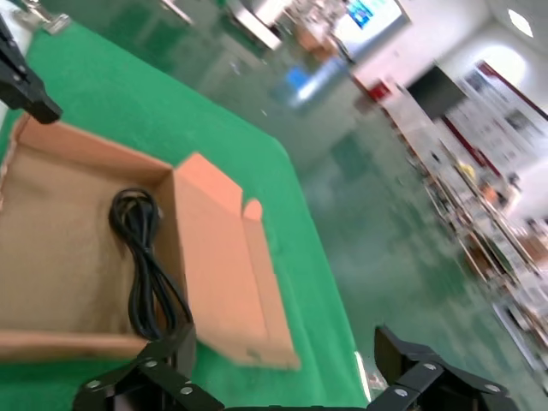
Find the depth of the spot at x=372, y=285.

about 228.3 centimetres

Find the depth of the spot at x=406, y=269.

about 282.1 centimetres

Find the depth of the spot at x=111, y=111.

about 52.7 centimetres

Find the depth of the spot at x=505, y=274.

about 402.3 centimetres

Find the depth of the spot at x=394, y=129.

about 596.4 centimetres

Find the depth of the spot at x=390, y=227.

about 316.4 centimetres

